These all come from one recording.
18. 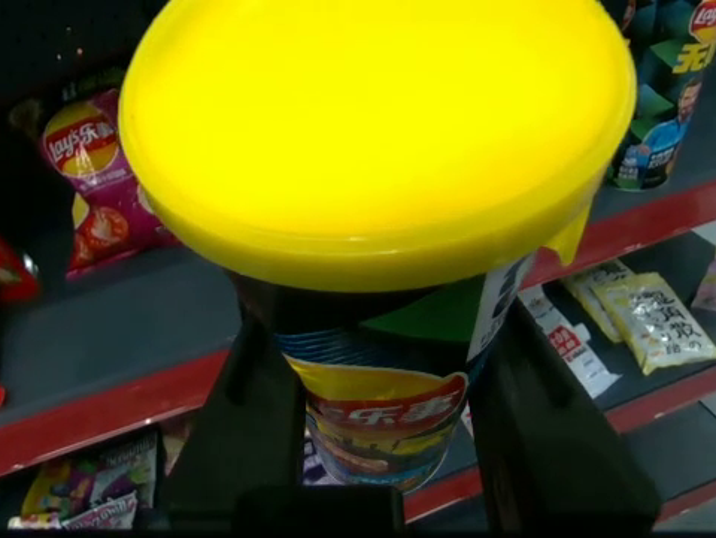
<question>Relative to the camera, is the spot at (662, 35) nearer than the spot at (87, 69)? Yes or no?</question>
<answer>Yes</answer>
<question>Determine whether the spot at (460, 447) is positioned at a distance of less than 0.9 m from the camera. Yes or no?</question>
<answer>Yes</answer>
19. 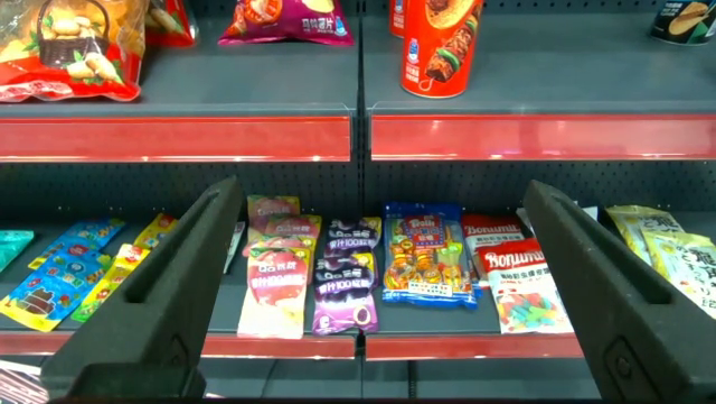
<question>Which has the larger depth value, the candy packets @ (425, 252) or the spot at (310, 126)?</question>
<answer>candy packets @ (425, 252)</answer>
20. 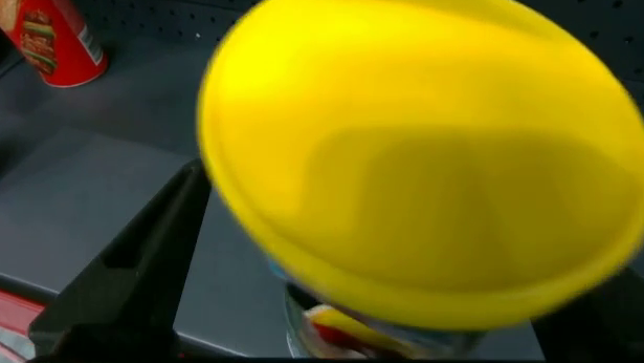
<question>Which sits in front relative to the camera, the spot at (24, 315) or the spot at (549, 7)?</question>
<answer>spot at (24, 315)</answer>
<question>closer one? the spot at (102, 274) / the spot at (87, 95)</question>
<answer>spot at (102, 274)</answer>
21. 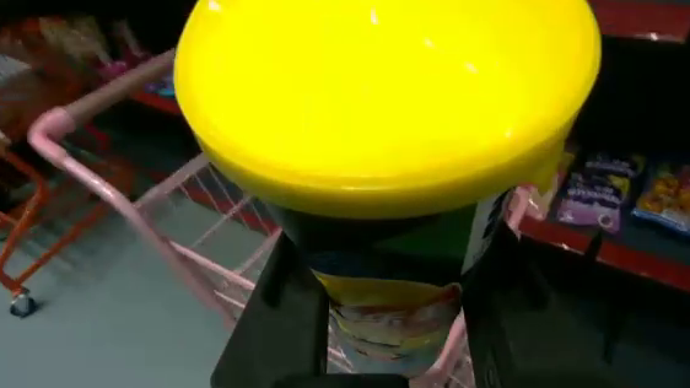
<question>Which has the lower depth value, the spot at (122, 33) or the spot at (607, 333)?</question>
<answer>spot at (607, 333)</answer>
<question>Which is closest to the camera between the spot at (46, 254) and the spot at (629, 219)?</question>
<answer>spot at (629, 219)</answer>
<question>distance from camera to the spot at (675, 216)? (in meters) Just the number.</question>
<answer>0.700</answer>
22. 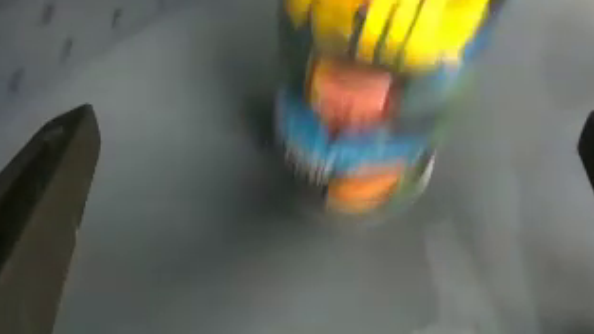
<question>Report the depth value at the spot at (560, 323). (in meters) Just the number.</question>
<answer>0.224</answer>
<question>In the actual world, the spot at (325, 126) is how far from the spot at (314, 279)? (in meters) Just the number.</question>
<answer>0.075</answer>
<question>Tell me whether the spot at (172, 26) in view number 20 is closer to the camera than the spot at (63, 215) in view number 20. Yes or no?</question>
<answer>No</answer>
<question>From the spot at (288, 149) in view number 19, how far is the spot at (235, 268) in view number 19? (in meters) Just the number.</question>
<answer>0.445</answer>
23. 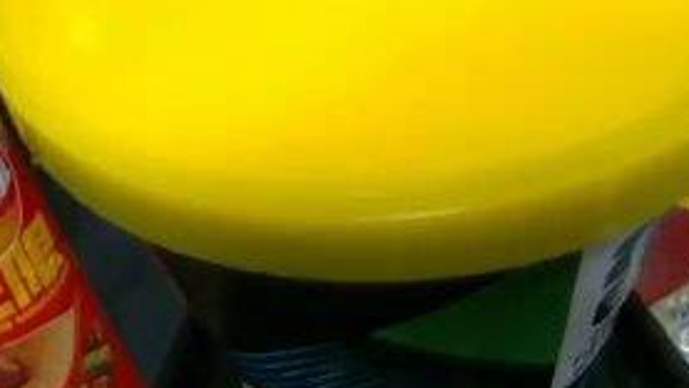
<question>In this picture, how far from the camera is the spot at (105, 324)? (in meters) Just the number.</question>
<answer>0.340</answer>
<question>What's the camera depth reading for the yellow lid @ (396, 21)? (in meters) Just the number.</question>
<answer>0.055</answer>
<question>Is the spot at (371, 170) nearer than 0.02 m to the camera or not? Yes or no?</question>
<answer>No</answer>
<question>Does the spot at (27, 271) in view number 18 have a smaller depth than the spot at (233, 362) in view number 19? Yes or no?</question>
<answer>Yes</answer>
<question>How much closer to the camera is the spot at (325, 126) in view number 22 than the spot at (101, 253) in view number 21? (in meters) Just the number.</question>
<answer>1.370</answer>
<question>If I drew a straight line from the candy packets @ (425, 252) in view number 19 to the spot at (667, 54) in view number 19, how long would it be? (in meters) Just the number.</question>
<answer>0.437</answer>
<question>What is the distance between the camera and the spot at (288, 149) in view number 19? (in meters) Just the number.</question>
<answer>0.326</answer>
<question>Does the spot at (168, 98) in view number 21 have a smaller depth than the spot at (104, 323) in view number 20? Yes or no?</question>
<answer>No</answer>
